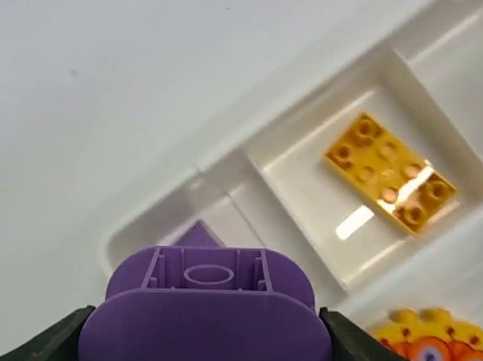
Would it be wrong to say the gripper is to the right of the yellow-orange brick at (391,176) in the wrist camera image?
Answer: yes
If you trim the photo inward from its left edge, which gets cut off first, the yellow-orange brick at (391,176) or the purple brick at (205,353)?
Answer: the purple brick
